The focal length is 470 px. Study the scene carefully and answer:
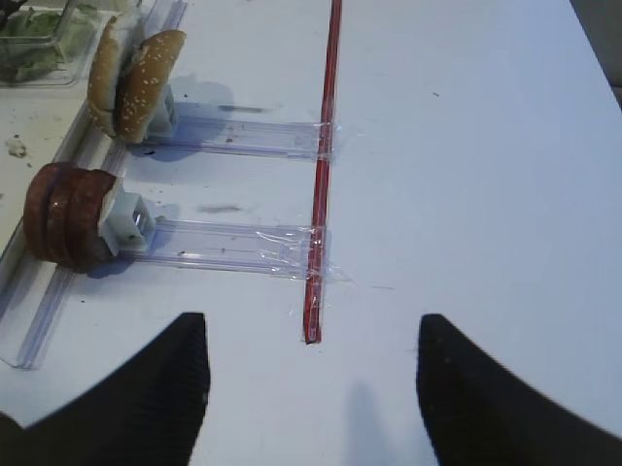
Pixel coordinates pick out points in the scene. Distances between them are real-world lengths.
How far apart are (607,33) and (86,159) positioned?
1.514 m

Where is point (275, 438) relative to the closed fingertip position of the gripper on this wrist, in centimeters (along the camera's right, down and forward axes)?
(-2.0, 8.3, 13.3)

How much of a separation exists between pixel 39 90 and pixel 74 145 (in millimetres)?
69

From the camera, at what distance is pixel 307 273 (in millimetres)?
312

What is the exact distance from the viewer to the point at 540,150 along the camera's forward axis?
1.284 feet

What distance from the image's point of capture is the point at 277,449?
0.817 ft

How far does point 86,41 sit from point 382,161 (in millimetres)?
275

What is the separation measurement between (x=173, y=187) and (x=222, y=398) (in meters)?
0.161

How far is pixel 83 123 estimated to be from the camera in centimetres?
36.8

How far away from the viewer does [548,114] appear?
41.8 cm

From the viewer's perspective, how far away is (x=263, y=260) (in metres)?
0.317

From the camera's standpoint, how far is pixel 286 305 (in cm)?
29.7

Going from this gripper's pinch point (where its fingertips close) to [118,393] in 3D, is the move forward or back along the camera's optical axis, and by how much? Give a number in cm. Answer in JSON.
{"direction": "back", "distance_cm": 3.8}

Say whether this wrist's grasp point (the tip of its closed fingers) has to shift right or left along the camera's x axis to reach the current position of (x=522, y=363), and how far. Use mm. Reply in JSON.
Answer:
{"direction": "right", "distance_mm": 124}

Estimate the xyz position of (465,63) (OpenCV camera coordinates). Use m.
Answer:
(0.144, -0.148, 0.455)

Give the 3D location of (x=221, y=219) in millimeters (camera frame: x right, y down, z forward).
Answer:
(-66, 1, 337)

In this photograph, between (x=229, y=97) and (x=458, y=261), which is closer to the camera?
(x=458, y=261)

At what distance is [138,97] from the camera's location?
315mm

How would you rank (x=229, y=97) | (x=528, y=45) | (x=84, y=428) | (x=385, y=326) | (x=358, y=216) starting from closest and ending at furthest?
(x=84, y=428)
(x=385, y=326)
(x=358, y=216)
(x=229, y=97)
(x=528, y=45)

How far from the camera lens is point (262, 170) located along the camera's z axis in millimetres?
366

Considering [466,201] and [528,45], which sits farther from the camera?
[528,45]

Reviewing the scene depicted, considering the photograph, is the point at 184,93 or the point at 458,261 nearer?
the point at 458,261

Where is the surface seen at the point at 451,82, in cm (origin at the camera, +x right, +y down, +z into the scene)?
(12.7, -12.6, 43.8)

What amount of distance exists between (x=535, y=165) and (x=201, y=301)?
278 millimetres

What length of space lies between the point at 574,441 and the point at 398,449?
20.8 centimetres

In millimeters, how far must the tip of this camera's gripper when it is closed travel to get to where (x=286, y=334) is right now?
172

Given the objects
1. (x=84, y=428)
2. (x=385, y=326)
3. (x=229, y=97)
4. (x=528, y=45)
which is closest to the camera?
(x=84, y=428)
